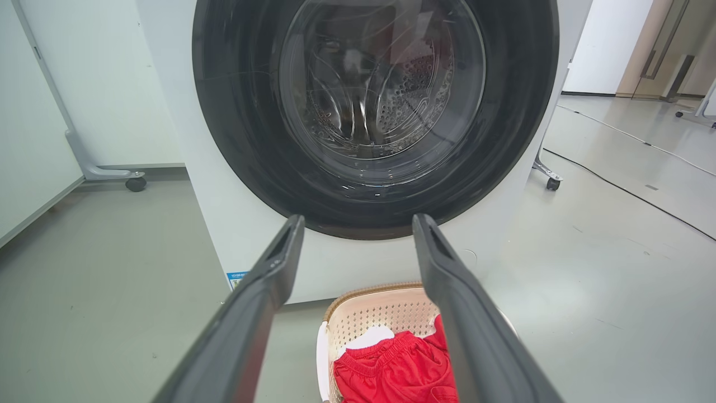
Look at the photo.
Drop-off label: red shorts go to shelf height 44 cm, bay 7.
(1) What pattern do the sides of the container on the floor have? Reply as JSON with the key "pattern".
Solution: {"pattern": "small round holes"}
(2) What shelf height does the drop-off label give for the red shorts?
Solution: 44 cm
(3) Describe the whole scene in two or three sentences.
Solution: A white front-loading washing machine with a dark round door stands in a room with a shiny grey floor. In front of it is a light-coloured basket holding red and white fabric items. Two dark gripper fingers reach in from the bottom of the view.
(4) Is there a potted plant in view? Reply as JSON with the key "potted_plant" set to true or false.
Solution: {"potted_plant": false}
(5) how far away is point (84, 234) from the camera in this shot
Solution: About 82.6 centimeters
